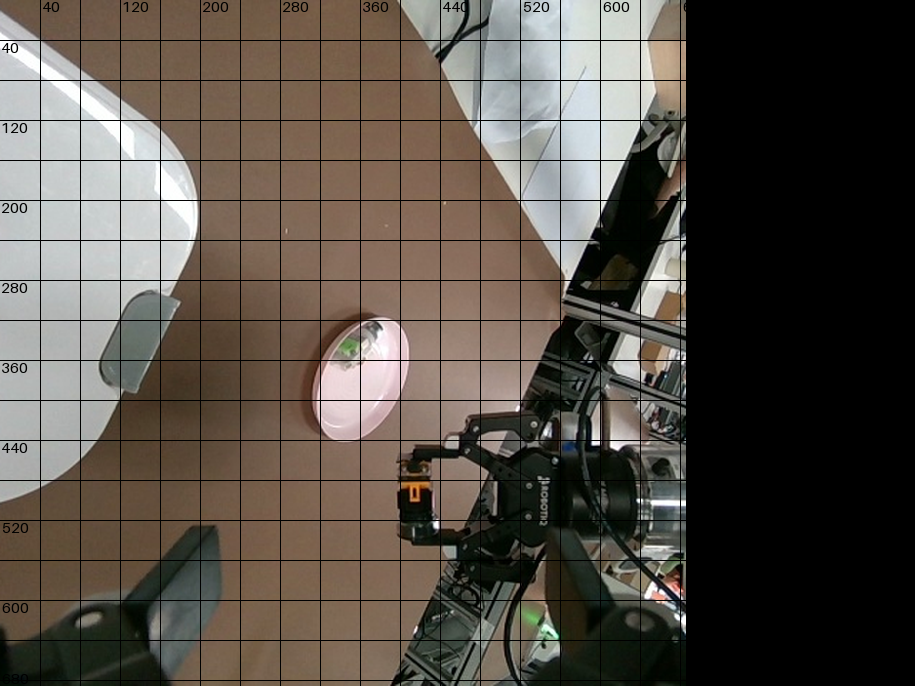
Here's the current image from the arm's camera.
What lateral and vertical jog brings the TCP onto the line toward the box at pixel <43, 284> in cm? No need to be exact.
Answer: Move 19 cm left and 8 cm up to align with the box at pixel <43, 284>.
